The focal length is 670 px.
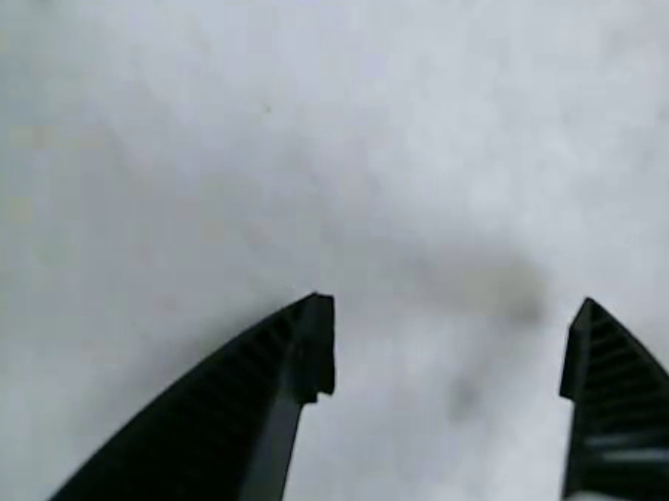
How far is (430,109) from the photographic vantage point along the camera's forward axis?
13.1cm

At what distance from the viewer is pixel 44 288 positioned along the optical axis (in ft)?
0.455

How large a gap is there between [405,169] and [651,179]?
0.159 ft

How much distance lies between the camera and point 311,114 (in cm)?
13.2

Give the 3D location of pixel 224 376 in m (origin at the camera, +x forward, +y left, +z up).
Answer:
(0.109, 0.017, -0.020)

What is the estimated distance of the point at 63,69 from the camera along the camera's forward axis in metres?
0.133

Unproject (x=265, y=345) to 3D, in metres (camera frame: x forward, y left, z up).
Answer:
(0.116, 0.012, -0.016)

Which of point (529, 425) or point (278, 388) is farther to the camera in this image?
point (529, 425)

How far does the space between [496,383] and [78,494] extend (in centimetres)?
8.1

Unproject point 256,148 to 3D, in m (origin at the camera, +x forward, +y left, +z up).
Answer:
(0.133, 0.015, 0.020)

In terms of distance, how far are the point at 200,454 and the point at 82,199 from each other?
0.215 ft

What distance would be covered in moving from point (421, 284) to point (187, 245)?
47 mm

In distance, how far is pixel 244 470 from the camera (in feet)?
0.298

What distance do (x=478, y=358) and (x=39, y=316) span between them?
0.089 m

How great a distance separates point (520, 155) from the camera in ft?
0.429

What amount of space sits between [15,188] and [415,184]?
7.9 centimetres

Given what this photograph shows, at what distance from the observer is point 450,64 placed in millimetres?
129

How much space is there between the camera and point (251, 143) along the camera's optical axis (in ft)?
0.437

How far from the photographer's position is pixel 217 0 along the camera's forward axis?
0.130 meters

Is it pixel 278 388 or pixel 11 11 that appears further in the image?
pixel 11 11
